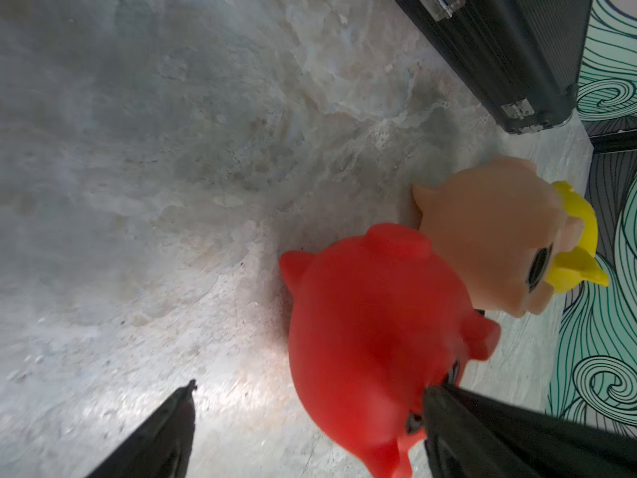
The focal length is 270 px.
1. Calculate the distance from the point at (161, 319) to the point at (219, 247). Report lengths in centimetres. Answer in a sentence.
Measured point to point, the point at (161, 319) and the point at (219, 247) are 4.9 cm apart.
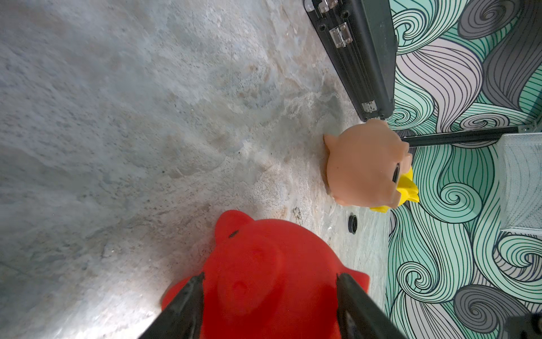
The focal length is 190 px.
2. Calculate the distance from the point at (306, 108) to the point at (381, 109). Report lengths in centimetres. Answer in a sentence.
Measured point to point, the point at (306, 108) and the point at (381, 109) are 22.6 cm apart.
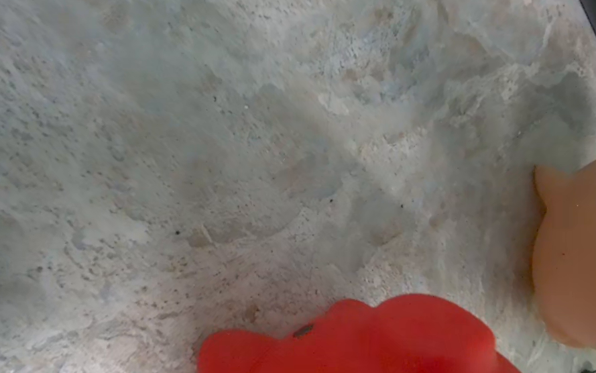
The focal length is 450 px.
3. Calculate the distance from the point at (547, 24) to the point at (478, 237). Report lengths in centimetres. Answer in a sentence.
Measured point to point, the point at (547, 24) and the point at (478, 237) are 14.7 cm apart.
